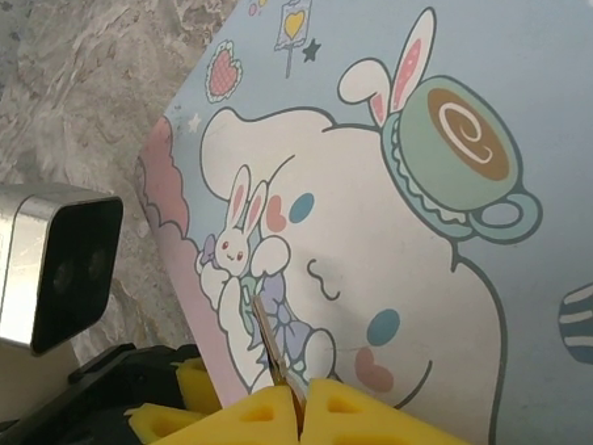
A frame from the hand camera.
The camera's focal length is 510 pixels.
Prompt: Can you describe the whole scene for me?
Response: Yellow gripper fingers hold a thin metallic item over a mat printed with a large white cartoon character and a bunny in pastel colours. The mat lies on a grey, marbled surface. A silver device with a black front shows at the left edge.

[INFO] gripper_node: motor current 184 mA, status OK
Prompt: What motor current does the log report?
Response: The log reports a motor current of 184 mA.

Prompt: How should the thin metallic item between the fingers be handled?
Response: Gently, with a steady grip.

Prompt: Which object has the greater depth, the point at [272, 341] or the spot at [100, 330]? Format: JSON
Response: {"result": "spot at [100, 330]"}

